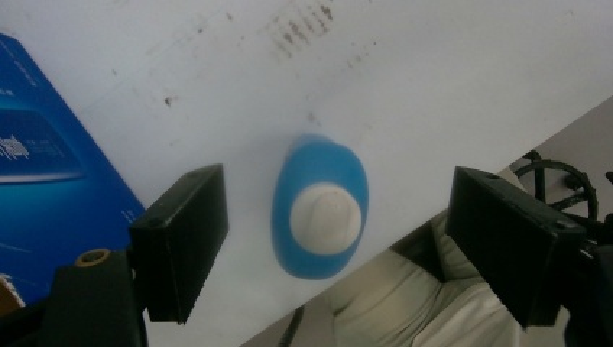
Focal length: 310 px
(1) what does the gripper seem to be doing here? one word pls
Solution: Grasping
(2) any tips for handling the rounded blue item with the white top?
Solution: Squeeze its blue sides gently and keep the white top facing up.
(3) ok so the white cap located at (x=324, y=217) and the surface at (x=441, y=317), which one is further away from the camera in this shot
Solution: The surface at (x=441, y=317) is further away.
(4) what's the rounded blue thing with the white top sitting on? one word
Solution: Table
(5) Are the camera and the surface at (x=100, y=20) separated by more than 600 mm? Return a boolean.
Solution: false
